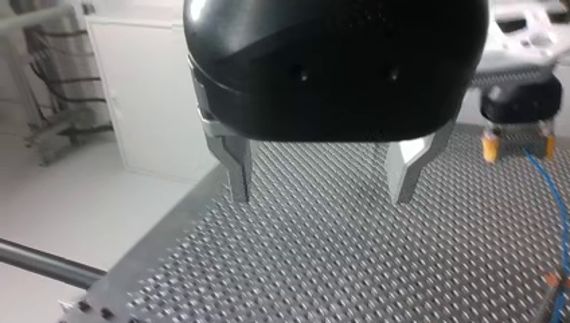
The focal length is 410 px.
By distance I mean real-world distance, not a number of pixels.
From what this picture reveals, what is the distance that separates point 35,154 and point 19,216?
532 mm

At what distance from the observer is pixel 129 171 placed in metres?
2.020

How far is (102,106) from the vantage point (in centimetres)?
221.0

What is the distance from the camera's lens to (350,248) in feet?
1.784

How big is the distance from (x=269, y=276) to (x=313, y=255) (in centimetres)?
6.8

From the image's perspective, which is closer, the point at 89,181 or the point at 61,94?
the point at 89,181

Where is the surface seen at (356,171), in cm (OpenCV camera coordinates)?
(11.7, -0.5, 71.1)

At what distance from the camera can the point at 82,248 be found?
1.559 metres

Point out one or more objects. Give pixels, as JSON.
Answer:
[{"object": "cable", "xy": [558, 198]}]

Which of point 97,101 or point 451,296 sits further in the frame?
point 97,101

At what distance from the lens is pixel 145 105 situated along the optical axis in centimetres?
176.8

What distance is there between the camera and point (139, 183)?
6.320 feet

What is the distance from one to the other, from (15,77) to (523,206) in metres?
2.310

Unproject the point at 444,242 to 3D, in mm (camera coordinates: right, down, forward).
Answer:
(209, 93, 554)

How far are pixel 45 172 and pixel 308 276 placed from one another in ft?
6.424

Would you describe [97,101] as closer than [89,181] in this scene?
No

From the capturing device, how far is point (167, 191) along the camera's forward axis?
1875mm

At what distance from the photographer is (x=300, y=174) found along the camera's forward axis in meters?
0.701
